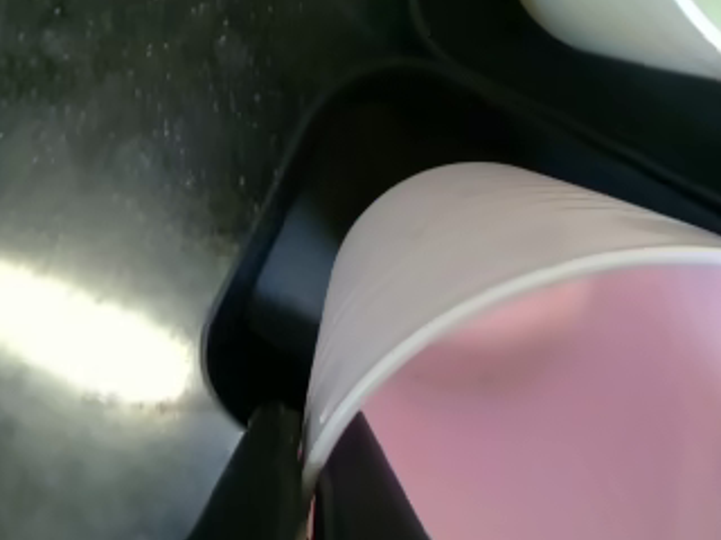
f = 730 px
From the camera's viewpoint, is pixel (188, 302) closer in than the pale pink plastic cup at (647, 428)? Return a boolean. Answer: False
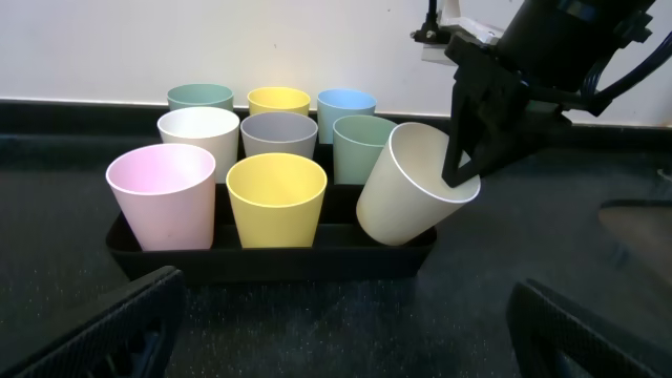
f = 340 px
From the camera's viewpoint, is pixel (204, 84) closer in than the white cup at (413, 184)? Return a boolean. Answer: False
